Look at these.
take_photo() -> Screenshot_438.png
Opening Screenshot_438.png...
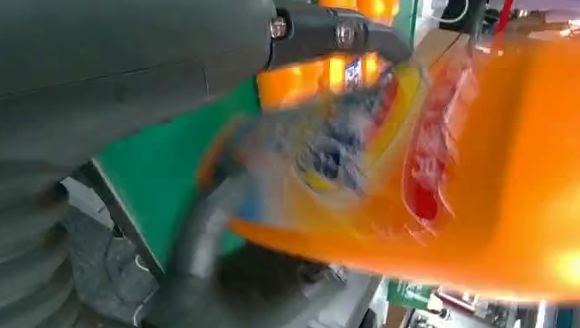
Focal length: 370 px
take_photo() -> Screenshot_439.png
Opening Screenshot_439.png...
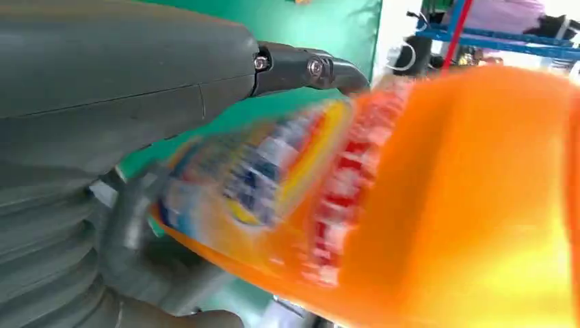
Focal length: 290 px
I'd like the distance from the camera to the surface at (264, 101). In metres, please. 0.448
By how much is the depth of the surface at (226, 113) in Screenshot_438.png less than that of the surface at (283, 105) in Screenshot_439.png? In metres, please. 0.109
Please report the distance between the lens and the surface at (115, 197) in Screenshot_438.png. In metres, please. 0.314
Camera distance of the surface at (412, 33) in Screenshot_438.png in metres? 0.766
